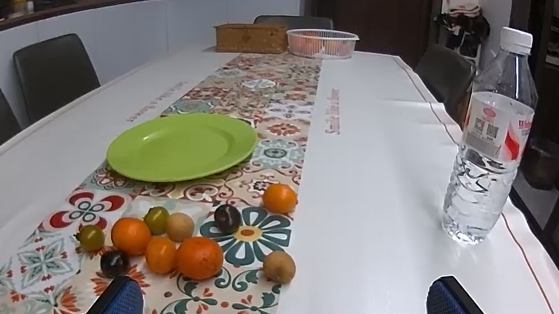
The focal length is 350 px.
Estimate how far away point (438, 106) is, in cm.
72.4
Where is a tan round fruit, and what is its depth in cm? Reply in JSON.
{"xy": [181, 224], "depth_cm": 31.9}
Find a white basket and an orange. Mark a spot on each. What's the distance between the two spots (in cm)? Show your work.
White basket: at (306, 42), depth ≈ 113.0 cm
Orange: at (200, 258), depth ≈ 27.1 cm
Difference in the image plane ≈ 54.1 cm
Depth difference = 113.0 - 27.1 = 85.9 cm
Straight-line distance = sqrt(difference in the image plane^2 + depth difference^2) = sqrt(54.1^2 + 85.9^2) = 101.5 cm
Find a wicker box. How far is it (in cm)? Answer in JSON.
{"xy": [234, 37], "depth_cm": 117.9}
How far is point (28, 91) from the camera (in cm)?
93.9
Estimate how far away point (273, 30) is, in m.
1.15
